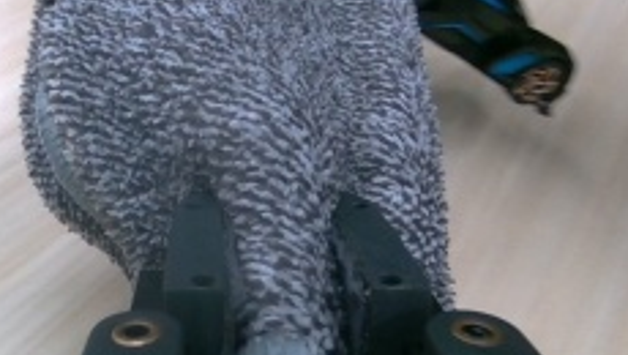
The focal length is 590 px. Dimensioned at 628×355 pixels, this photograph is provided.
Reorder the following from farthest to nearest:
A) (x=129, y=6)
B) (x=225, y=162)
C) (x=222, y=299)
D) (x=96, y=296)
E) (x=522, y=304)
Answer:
1. (x=522, y=304)
2. (x=96, y=296)
3. (x=129, y=6)
4. (x=225, y=162)
5. (x=222, y=299)

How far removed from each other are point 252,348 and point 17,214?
0.538 ft

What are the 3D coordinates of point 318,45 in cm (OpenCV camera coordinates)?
(0.0, -2.8, 12.8)

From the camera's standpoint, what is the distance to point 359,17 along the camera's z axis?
0.14 meters

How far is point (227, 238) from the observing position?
0.09 meters

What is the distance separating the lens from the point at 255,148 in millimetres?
94

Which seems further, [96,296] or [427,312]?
[96,296]

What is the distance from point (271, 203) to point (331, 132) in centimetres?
2.4

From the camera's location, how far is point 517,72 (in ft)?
0.82

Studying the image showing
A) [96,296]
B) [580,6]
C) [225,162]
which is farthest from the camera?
[580,6]

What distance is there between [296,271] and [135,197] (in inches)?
1.23

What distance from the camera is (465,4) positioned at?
0.23m

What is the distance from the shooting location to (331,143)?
10.8cm

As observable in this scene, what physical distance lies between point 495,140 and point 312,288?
0.786 feet

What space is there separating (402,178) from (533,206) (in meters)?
0.19

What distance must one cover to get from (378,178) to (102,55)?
0.182 ft

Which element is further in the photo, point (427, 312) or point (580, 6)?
point (580, 6)

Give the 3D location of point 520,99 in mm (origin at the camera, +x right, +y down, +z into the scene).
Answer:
(82, -31, 261)

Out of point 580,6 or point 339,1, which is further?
point 580,6

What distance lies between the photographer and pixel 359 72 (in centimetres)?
12.4

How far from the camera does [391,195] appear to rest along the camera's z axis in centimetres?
10.4

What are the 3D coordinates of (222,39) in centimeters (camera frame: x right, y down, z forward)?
(-1.8, -2.6, 11.3)

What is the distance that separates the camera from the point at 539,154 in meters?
0.31
